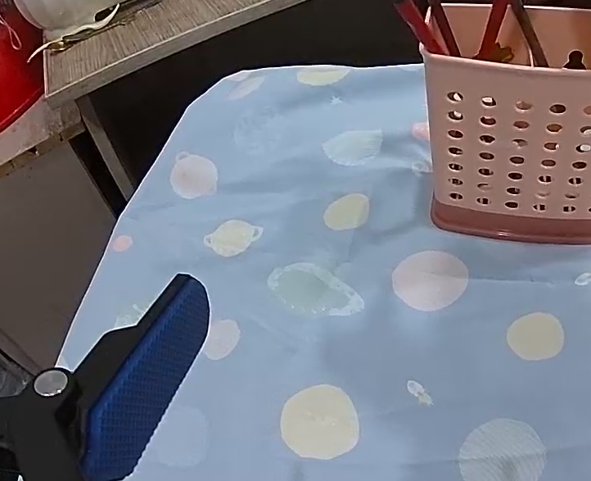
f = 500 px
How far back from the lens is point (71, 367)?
32.8 cm.

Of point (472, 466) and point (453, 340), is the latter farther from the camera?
Yes.

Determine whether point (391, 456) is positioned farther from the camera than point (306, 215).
No.

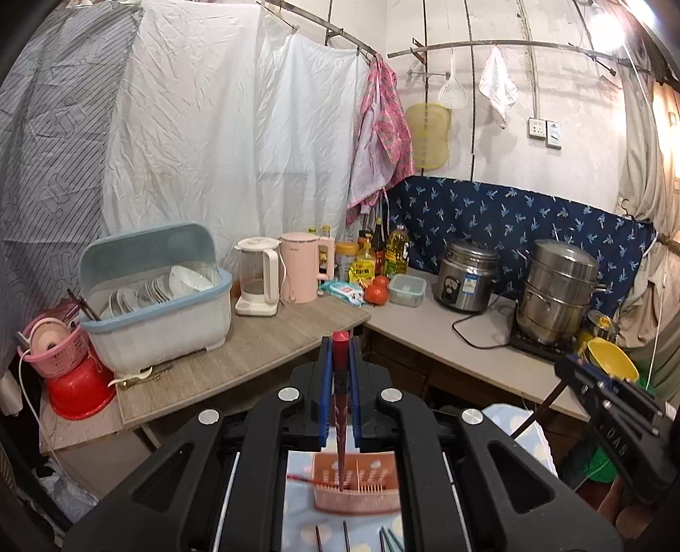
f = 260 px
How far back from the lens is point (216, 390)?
49.9 cm.

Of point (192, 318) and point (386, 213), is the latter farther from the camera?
Yes.

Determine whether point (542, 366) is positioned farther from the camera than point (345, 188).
No.

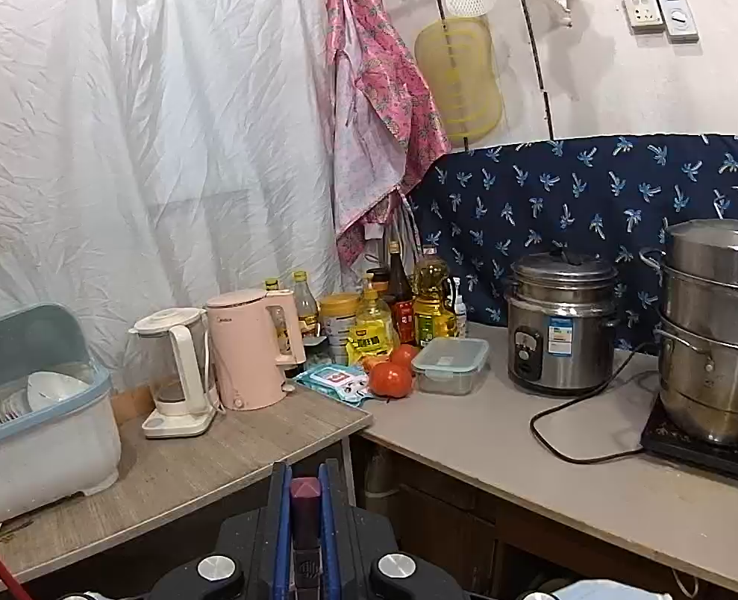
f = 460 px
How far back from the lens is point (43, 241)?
74.0 cm.

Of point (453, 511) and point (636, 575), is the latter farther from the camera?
No.

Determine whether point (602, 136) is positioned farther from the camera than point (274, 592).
Yes.

